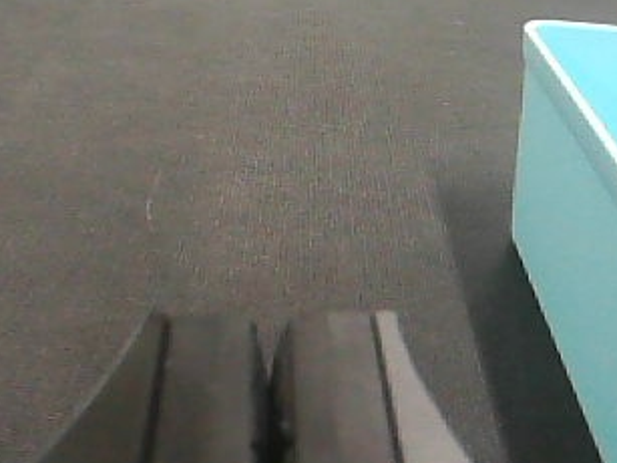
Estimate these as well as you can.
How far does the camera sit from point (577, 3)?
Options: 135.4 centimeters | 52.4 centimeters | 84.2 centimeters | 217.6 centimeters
84.2 centimeters
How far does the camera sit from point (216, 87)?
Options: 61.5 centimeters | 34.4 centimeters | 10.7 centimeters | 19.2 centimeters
61.5 centimeters
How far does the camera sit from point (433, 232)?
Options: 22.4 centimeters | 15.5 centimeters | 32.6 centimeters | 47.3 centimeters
47.3 centimeters
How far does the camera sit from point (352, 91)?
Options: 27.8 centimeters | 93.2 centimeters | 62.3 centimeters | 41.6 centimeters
62.3 centimeters
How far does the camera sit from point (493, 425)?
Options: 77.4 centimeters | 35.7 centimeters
35.7 centimeters
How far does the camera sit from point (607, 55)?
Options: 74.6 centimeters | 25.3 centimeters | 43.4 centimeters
43.4 centimeters
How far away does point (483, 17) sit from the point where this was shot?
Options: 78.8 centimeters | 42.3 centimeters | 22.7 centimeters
78.8 centimeters
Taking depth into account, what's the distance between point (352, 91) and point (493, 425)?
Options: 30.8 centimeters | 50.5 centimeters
30.8 centimeters
